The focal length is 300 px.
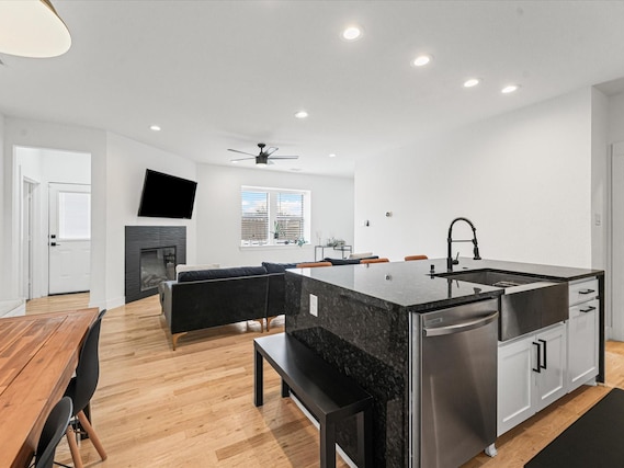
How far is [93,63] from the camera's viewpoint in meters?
2.59

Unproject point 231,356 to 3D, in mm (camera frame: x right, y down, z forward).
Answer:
(-812, 1236, 2985)

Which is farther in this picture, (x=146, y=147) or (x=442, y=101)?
(x=146, y=147)

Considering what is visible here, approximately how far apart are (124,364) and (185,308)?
2.39 ft

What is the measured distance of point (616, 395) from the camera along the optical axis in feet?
3.25

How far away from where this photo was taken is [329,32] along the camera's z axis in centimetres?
228

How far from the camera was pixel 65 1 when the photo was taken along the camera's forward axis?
6.10 ft

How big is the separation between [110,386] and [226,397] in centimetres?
101

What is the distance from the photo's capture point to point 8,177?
3.93 metres

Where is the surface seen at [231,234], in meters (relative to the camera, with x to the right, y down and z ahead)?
(-1.97, 0.00, 7.26)

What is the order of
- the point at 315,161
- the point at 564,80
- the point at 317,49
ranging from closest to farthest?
the point at 317,49
the point at 564,80
the point at 315,161

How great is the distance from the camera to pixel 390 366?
1.39m

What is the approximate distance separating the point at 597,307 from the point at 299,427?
2.38 meters

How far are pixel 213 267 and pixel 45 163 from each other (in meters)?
4.50

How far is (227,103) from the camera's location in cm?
355

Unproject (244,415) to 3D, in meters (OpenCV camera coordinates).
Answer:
(-0.48, 1.26, 2.06)

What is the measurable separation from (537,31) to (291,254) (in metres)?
6.57

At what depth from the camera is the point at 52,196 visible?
5.49m

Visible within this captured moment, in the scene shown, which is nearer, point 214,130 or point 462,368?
point 462,368

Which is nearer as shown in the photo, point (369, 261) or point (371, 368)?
point (371, 368)

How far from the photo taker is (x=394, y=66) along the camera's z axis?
2797 millimetres

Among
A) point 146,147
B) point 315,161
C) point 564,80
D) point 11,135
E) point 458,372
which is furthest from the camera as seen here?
point 315,161

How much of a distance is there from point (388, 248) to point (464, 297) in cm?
436
